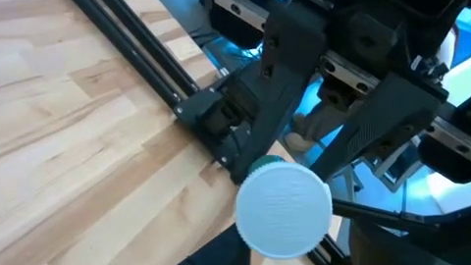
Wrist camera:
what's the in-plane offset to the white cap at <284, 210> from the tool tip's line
Left by 0.007 m, up by 0.018 m.

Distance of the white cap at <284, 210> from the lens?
~0.084 m.

